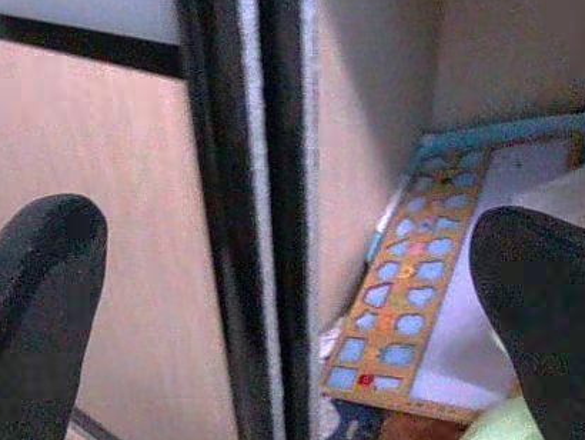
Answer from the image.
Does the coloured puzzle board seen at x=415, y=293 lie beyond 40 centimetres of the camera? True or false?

true

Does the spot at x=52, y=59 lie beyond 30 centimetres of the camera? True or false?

true

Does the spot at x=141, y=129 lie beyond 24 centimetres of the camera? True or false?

true

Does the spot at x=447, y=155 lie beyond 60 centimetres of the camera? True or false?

true

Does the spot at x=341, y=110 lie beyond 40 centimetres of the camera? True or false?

true

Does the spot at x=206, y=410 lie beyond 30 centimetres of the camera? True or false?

true

